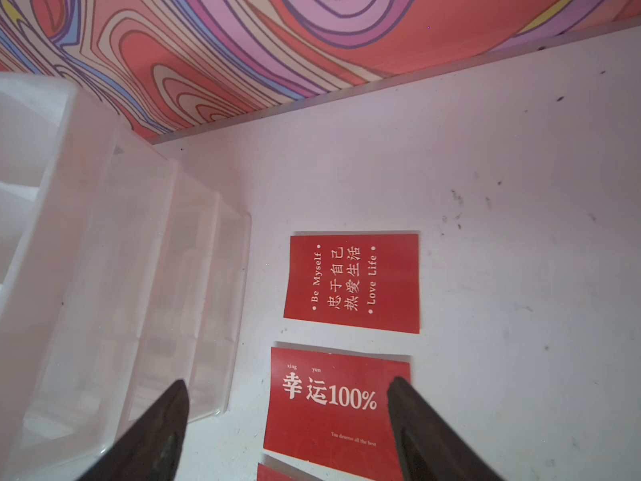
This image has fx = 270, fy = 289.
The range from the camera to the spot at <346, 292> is 30.5 centimeters.
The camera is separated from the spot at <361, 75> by 39.9 centimeters.
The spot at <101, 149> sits 18.4 centimeters from the camera.
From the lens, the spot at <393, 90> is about 36.8 centimeters away.
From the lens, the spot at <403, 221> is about 31.0 centimeters away.
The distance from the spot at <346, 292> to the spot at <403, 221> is 9.7 centimeters.
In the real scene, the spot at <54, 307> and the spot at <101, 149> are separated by 10.8 centimeters, point to point.
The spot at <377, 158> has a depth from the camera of 34.5 centimeters.
